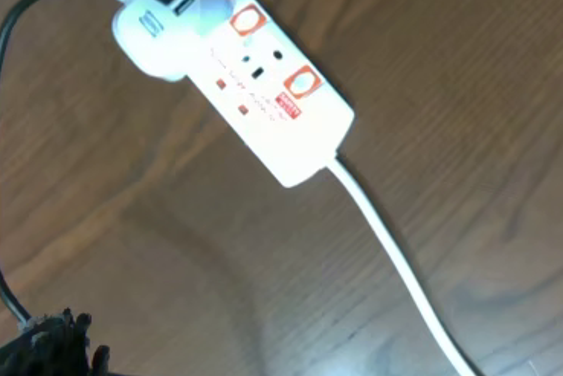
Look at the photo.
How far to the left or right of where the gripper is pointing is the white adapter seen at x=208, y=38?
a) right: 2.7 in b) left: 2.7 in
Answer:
b)
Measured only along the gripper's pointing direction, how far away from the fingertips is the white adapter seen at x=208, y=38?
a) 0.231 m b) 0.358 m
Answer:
a)
